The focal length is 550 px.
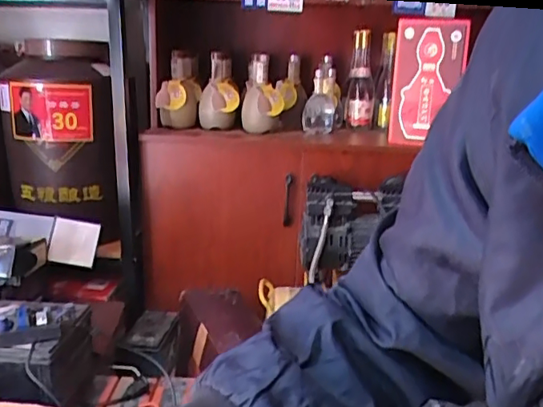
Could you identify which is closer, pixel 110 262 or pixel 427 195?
pixel 427 195

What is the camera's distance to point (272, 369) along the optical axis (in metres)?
0.329

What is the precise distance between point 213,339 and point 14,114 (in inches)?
25.76

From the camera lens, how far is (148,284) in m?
1.448

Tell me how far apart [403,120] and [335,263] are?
373 mm

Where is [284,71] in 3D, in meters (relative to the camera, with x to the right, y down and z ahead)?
(0.037, -0.364, 1.527)

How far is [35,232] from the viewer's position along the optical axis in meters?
1.307

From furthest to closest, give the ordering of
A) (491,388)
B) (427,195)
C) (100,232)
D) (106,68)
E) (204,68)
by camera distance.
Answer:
(204,68) > (100,232) > (106,68) > (427,195) > (491,388)

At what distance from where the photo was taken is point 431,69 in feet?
4.030

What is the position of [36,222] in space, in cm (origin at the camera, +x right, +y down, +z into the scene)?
(-54.4, 4.4, 128.0)

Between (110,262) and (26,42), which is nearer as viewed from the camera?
(26,42)

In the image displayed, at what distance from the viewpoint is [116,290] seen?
1401 mm

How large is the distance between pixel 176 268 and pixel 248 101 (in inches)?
18.81

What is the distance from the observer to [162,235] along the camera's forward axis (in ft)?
4.752

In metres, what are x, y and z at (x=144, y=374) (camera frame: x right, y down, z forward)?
(-0.246, 0.332, 1.072)

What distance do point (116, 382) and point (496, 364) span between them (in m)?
0.941

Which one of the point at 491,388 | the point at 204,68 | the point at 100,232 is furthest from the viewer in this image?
the point at 204,68

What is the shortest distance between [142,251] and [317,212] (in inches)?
20.46

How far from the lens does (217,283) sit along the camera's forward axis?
1.367 metres

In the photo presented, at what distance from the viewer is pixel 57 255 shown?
132.4cm

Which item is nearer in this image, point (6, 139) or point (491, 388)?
point (491, 388)

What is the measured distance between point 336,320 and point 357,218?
2.713 ft

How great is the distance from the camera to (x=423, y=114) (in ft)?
4.169
